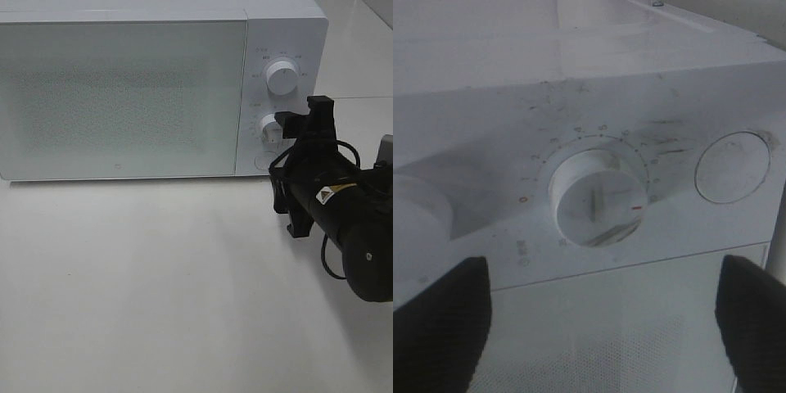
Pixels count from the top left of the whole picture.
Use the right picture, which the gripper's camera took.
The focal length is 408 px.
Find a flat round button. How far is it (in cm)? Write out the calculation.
Pixel: (732, 168)
Edges: (695, 184), (769, 151)
Size in the image = sqrt((769 - 695)^2 + (184 - 151)^2) = 81 px
Actual size ≈ 3.5 cm
Distance = focal length * actual size / size in the image = 408 * 3.5 / 81 = 17.6 cm
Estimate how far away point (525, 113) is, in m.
0.147
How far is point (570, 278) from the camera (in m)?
0.192
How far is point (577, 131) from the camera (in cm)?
15.5
